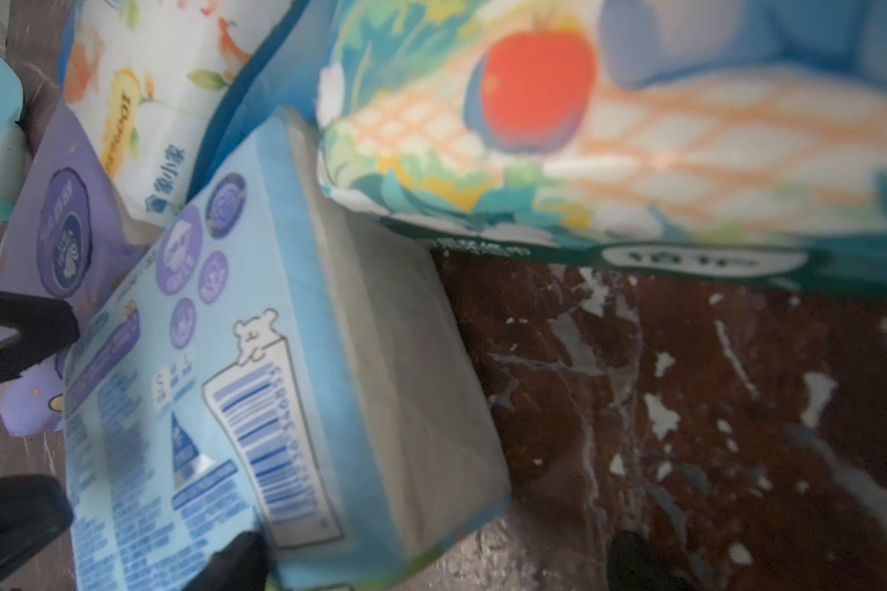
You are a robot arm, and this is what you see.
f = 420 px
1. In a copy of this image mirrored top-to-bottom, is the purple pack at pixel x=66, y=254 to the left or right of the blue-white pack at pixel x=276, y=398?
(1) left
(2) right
1
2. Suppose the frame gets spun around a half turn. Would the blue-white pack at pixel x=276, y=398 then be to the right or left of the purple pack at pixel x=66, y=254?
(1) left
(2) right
1
